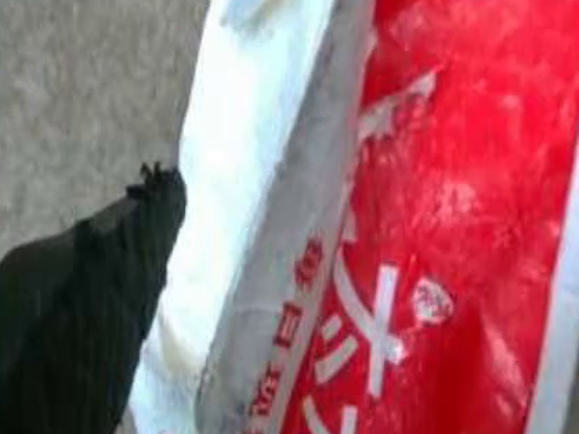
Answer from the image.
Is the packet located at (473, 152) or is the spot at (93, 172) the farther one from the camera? spot at (93, 172)
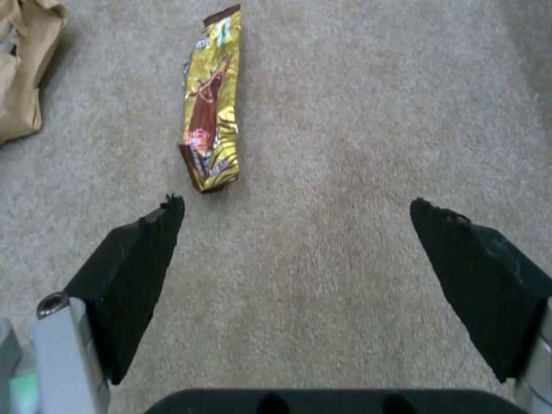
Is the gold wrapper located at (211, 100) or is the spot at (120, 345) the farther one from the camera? gold wrapper located at (211, 100)
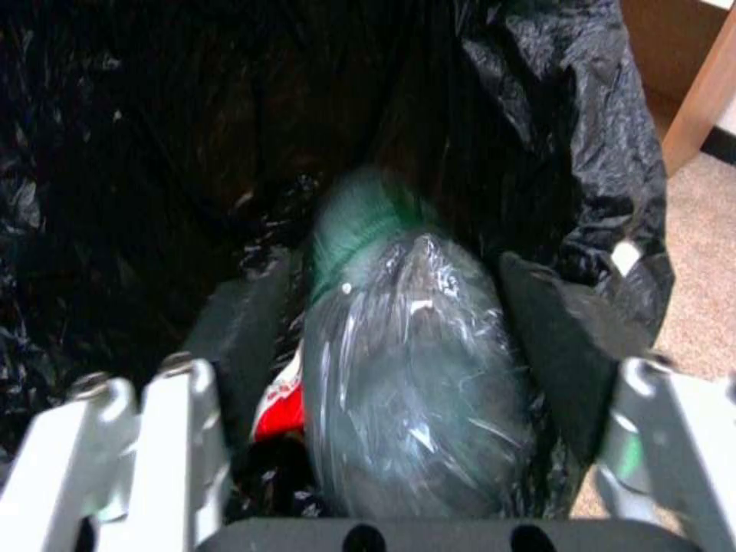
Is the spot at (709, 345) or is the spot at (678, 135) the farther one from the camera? spot at (678, 135)
